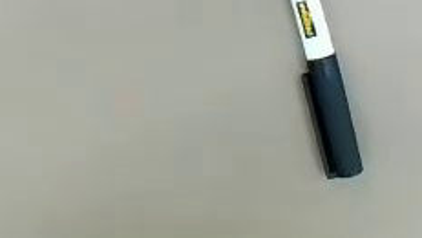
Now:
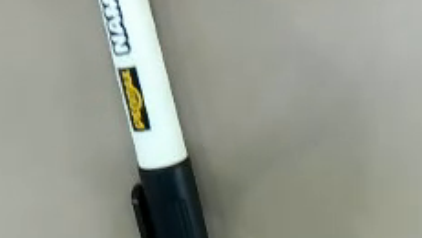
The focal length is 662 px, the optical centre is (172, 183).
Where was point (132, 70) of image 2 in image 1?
[304, 2]
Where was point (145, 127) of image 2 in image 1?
[312, 34]
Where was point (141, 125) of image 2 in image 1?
[310, 34]
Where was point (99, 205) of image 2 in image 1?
[280, 90]
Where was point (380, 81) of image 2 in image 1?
out of view
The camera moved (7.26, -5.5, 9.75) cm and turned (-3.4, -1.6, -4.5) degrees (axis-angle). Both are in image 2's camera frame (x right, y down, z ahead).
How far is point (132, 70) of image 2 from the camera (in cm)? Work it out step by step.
Match in image 1: (304, 2)
Lens distortion: too large to triangulate
Depth by eye ≈ 14.3 cm
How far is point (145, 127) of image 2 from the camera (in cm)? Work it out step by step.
Match in image 1: (312, 34)
Lens distortion: too large to triangulate
Depth by eye ≈ 14.6 cm
